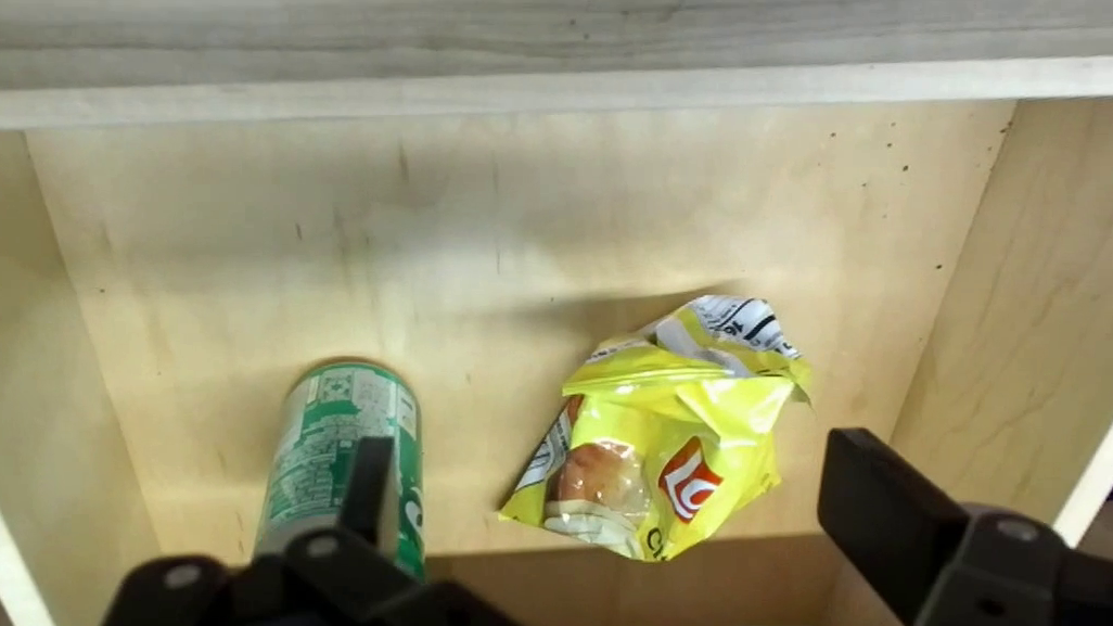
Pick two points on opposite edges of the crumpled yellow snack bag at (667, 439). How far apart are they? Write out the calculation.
Actual size ≈ 10.7 cm
Edge pixels: (610, 550), (741, 298)
Size in pixels = √((741 − 610)² + (550 − 298)²) = 284 px
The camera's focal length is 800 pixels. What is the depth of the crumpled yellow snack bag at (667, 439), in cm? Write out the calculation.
Distance from the camera = focal length × actual size ÷ size in pixels = 800 × 10.7 ÷ 284 = 30.1 cm
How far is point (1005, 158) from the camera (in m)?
0.296
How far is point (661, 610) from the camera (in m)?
0.409
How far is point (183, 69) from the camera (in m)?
0.144
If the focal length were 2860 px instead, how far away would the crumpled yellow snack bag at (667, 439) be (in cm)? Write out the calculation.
Distance from the camera = focal length × actual size ÷ size in pixels = 2860 × 10.7 ÷ 284 = 107.8 cm
